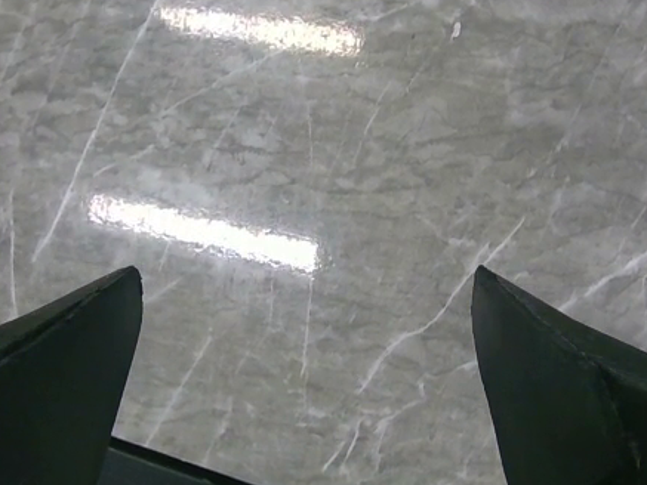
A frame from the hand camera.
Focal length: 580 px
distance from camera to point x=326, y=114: 0.310 m
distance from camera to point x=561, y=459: 0.094 m
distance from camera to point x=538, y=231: 0.291 m
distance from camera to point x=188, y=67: 0.326 m
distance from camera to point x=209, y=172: 0.334 m
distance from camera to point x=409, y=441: 0.330 m
